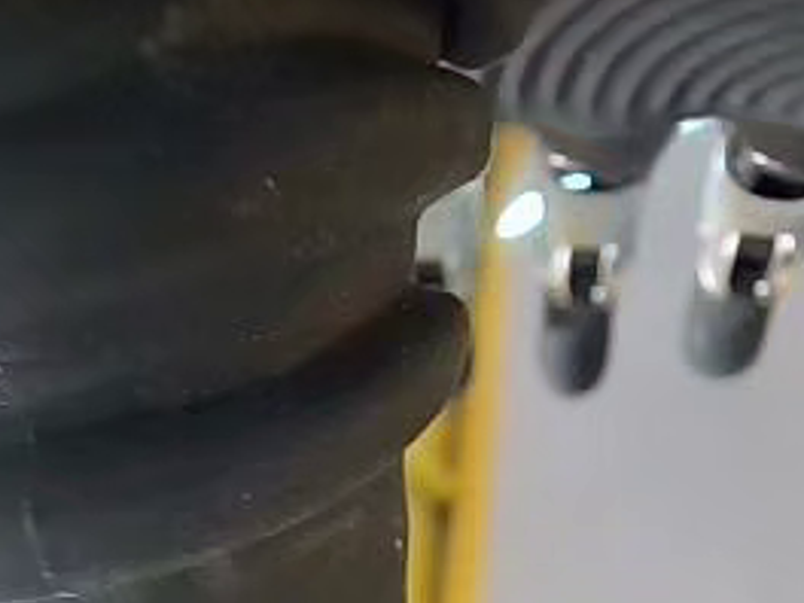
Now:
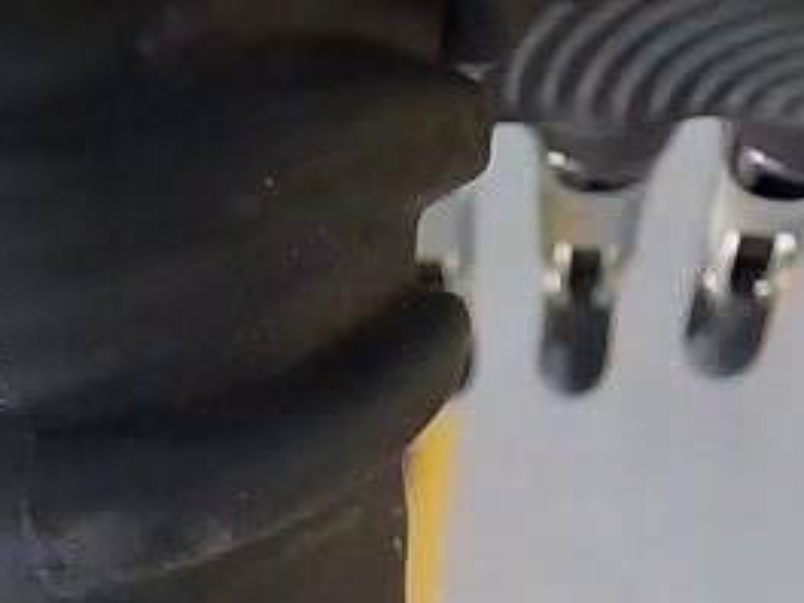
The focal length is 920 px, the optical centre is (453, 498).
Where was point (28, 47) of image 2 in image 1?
on the gripper
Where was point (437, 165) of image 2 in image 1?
on the gripper
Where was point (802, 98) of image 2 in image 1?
on the gripper
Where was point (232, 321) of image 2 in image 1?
on the gripper
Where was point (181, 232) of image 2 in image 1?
on the gripper
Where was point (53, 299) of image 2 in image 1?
on the gripper
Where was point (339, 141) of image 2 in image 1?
on the gripper
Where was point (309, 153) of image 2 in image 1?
on the gripper
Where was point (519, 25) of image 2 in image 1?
on the gripper
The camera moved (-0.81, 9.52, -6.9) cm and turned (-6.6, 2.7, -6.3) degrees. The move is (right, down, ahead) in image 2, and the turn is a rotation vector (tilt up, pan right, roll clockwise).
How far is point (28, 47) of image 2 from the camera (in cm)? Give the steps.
Match in image 1: it moves with the camera, so can't triangulate
Estimated depth ≈ 4.6 cm
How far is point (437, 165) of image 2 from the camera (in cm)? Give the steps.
Match in image 1: it moves with the camera, so can't triangulate
Estimated depth ≈ 6.2 cm
